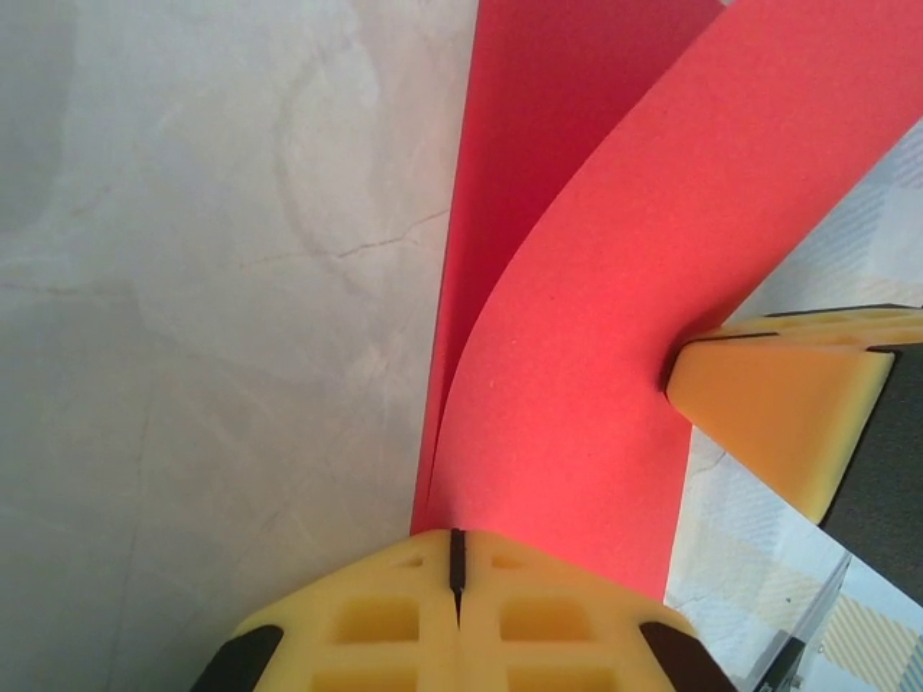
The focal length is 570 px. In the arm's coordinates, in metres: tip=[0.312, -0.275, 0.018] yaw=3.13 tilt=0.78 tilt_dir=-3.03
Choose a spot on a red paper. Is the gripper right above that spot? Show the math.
Red paper: pixel (563, 450)
Where the gripper would land: (446, 553)
Gap right in the image ~ 0.030 m
Gap up in the image ~ 0.008 m
Image right, in the arm's axes = (cos(yaw), sin(yaw)) = (cos(3.13), sin(3.13)) = (-1.000, 0.012)
Image up, in the arm's axes = (-sin(yaw), cos(yaw)) = (-0.012, -1.000)
Move = gap right * image right + gap up * image up = 0.030 * (-1.000, 0.012) + 0.008 * (-0.012, -1.000) = (-0.030, -0.008) m
Target = tip + move = (0.312, -0.275) + (-0.030, -0.008) = (0.282, -0.283) m
Distance to move = sqrt((-0.030)**2 + (-0.008)**2) = 0.031 m
Lined up (within 0.02 m)? 0.031 >= 0.02, so no
